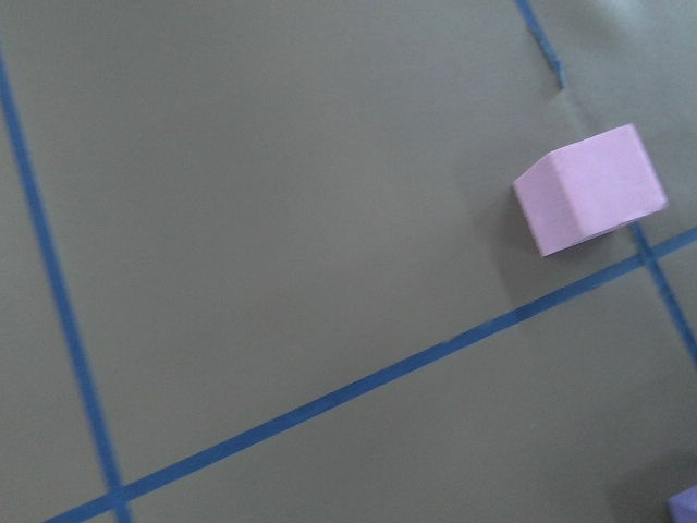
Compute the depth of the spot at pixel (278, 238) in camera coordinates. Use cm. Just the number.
36.8
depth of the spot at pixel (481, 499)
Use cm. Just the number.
34.3
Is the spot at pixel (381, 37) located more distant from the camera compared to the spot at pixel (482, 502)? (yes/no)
yes
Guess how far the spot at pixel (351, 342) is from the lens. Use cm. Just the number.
35.7
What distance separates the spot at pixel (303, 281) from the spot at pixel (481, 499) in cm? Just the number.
19.3
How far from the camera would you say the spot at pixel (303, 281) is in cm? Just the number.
36.3
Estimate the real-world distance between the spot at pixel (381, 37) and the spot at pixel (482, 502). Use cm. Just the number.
35.4
